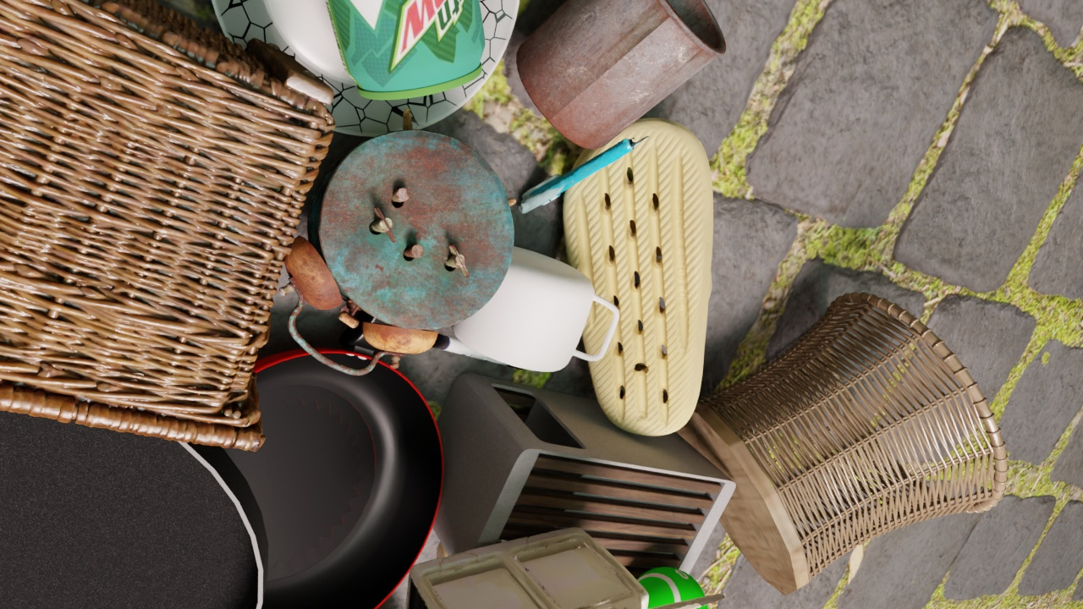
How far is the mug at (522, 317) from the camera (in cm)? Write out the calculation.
Edges: (472, 314), (603, 358)
Physical span across the view ≈ 10.0 cm
Span in the image = √((603 - 472)² + (358 - 314)²) = 138 px
Focal length ≈ 780 px
Distance = focal length × physical span / span in the image = 780 × 10.0 / 138 = 56.5 cm
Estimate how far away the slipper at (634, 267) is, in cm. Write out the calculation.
Edges: (636, 121), (636, 435)
Physical span across the view ≈ 25.0 cm
Span in the image = 435 - 121 = 314 px
Distance = focal length × physical span / span in the image = 780 × 25.0 / 314 = 62.1 cm
